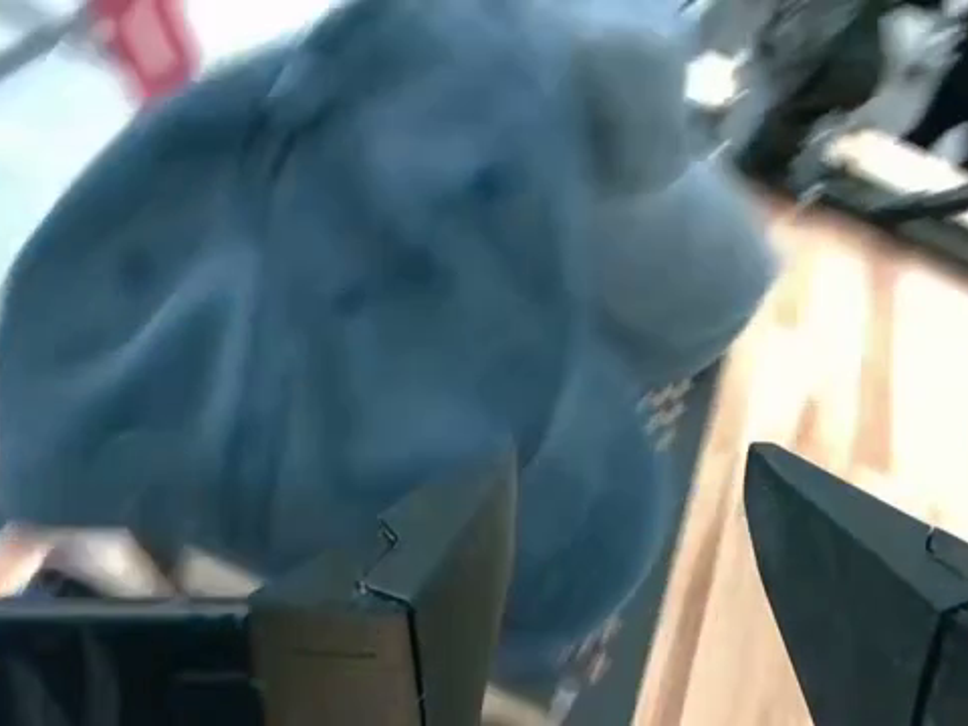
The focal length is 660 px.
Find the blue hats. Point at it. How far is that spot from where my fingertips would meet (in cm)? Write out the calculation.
Where the fingertips would meet: at (635, 483), depth ≈ 11.0 cm
Blue hats: at (372, 303), depth ≈ 19.1 cm
Ahead = object depth - fingertip depth = 19.1 - 11.0 = 8.1 cm
Right of the fingertips ≈ -7.0 cm
Down from the fingertips ≈ -3.8 cm
Total distance = √(ahead² + right² + down²) = √(8.1² + (-7.0)² + (-3.8)²) = 11.4 cm
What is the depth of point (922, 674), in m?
0.06
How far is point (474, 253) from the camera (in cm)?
20.1
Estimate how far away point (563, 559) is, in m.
0.23
